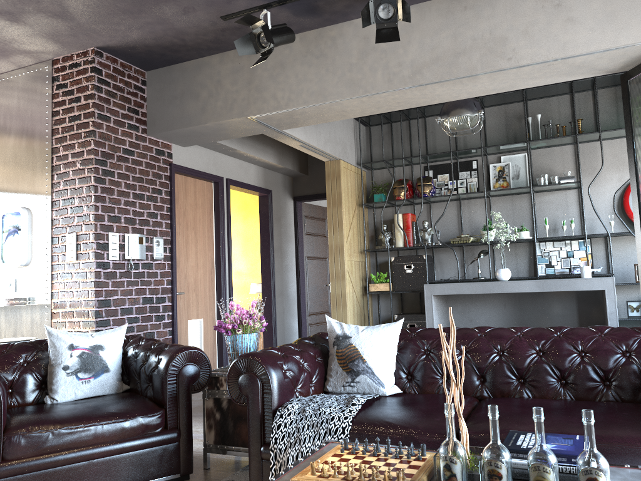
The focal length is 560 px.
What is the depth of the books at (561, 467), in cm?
188.2
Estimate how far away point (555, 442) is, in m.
1.87
